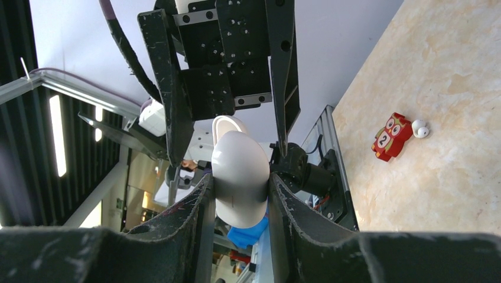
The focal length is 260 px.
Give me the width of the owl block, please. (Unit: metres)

0.046 metres

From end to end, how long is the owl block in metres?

0.070 metres

